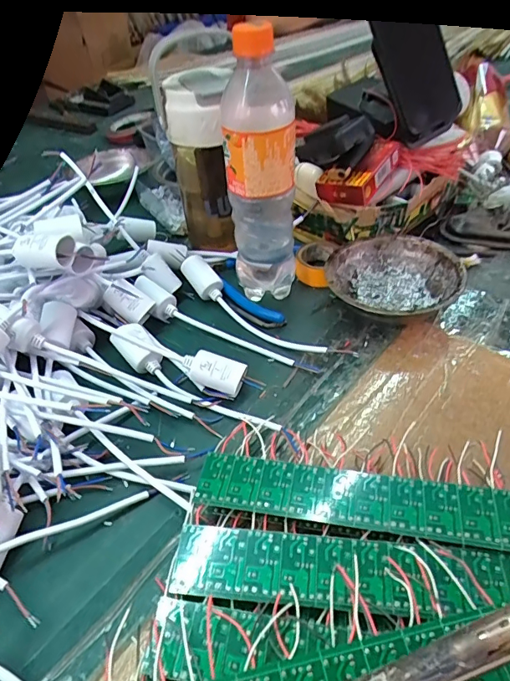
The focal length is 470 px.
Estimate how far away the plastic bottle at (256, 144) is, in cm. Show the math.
Edges: (258, 21), (256, 302)
True size ≈ 25.6 cm
Size in pixels = √((258 - 256)² + (302 - 21)²) = 281 px
Distance from the camera = focal length × true size / size in pixels = 470 × 25.6 / 281 = 42.8 cm
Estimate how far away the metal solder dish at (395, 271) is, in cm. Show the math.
Edges: (325, 274), (466, 274)
True size ≈ 13.8 cm
Size in pixels = 466 - 325 = 141 px
Distance from the camera = focal length × true size / size in pixels = 470 × 13.8 / 141 = 46.0 cm
